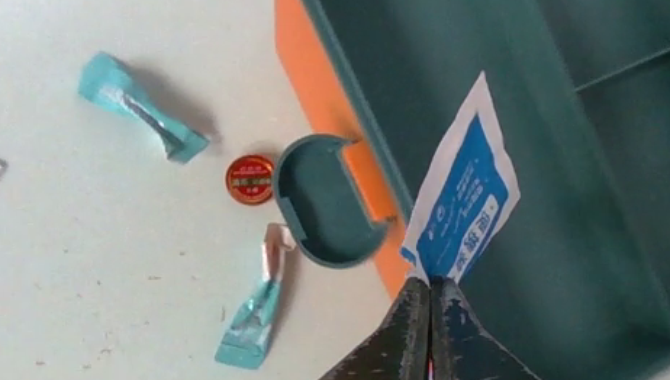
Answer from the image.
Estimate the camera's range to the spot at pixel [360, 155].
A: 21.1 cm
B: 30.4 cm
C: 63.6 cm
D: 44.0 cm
A
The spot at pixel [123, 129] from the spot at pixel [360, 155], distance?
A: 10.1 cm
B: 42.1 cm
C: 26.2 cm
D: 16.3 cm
D
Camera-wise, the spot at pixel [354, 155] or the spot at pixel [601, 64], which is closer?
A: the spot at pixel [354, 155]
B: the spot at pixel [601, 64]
A
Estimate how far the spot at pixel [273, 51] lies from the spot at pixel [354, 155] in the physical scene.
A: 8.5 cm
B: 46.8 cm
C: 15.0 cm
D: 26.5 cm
C
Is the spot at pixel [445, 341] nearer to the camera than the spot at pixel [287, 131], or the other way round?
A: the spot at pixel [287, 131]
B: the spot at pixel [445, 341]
B
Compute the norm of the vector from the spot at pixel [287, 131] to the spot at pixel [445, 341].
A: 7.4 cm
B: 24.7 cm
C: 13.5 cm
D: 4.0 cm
B
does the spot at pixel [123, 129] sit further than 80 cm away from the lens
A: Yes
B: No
B
